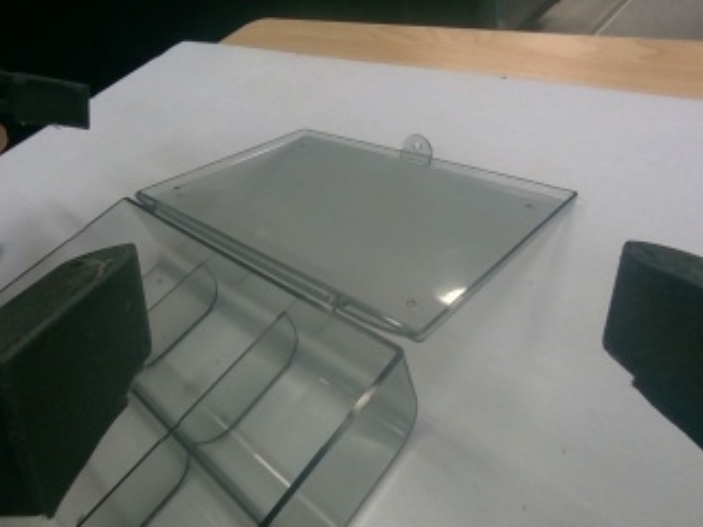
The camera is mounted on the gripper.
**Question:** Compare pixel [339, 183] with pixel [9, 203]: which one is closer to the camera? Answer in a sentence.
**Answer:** Pixel [339, 183] is closer.

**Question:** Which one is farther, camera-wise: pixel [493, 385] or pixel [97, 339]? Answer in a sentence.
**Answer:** It's pixel [493, 385].

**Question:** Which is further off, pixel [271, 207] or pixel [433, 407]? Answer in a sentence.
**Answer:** Pixel [271, 207] is further.

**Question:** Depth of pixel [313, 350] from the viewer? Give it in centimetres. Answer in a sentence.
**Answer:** I'd say 20.1 centimeters.

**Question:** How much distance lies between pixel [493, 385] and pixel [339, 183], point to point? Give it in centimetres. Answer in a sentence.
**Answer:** It comes to 15.1 centimeters.

